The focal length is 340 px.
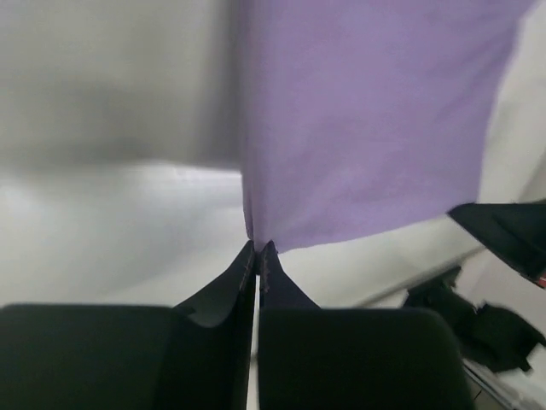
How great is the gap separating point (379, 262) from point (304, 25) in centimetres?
28.9

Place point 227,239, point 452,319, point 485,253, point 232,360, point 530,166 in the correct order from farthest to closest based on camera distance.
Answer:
1. point 485,253
2. point 530,166
3. point 452,319
4. point 227,239
5. point 232,360

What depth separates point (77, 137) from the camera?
139 mm

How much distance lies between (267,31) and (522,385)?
89.5 cm

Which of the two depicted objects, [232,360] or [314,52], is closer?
[232,360]

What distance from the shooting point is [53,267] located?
0.159 metres

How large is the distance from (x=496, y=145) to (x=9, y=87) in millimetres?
517

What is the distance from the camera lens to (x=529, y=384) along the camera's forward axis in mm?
700

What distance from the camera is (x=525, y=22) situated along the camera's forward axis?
13.11 inches

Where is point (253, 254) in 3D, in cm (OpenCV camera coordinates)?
(-0.7, 1.7, 12.6)

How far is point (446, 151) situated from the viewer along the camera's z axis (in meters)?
0.319

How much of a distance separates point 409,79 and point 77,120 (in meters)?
0.219

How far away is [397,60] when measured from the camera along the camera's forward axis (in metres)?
0.227

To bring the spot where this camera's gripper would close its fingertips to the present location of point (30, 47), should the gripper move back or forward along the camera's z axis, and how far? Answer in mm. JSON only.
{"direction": "back", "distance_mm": 33}

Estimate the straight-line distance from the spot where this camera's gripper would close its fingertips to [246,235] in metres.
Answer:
0.081

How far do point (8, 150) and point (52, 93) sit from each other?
1.09 inches

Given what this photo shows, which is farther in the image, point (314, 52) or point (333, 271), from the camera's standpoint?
point (333, 271)

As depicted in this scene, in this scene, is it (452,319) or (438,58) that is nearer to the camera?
(438,58)

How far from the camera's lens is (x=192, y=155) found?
0.578 feet

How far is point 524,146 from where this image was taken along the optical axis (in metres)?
0.533

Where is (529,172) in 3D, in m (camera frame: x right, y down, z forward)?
(0.489, -0.067, 0.632)

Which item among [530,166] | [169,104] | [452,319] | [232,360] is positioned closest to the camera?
[232,360]

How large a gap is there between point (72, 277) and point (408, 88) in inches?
9.80

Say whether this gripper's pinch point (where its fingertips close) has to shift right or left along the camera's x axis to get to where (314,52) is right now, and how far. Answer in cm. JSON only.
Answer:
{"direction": "right", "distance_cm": 2.9}

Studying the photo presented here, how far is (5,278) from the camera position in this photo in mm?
148

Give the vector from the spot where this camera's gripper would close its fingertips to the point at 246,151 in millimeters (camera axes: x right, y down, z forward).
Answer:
(-9, -49, 42)

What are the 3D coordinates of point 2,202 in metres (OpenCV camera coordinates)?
(-0.109, -0.002, 0.133)
